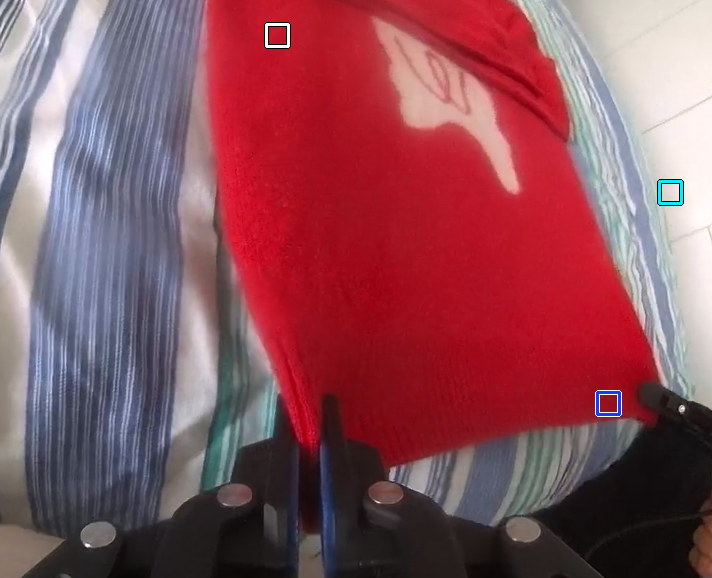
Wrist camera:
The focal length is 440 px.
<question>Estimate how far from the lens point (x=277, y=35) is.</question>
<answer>8.0 inches.</answer>
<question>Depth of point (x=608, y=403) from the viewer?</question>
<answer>9.7 inches.</answer>
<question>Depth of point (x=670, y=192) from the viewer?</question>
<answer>42.9 inches.</answer>
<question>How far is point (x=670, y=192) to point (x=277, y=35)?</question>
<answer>53.9 inches.</answer>
